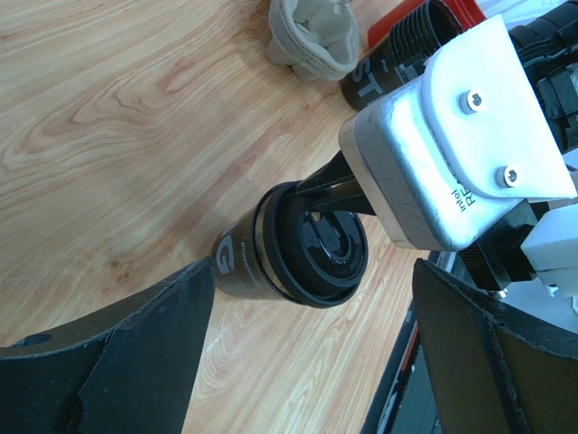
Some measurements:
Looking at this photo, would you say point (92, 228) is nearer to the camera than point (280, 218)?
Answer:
no
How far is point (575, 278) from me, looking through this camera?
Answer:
roughly 3.3 in
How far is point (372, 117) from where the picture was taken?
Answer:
roughly 3.5 in
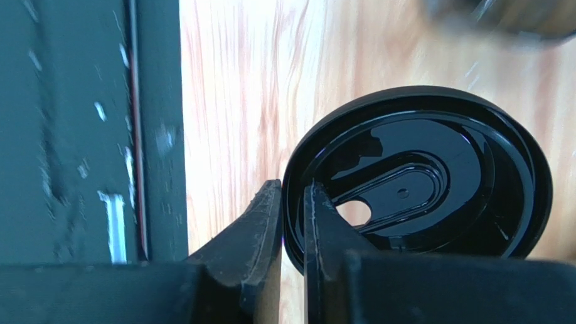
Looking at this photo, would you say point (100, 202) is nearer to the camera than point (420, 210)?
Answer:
no
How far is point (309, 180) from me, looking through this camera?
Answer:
roughly 5.5 in
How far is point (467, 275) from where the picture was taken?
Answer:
roughly 1.3 in
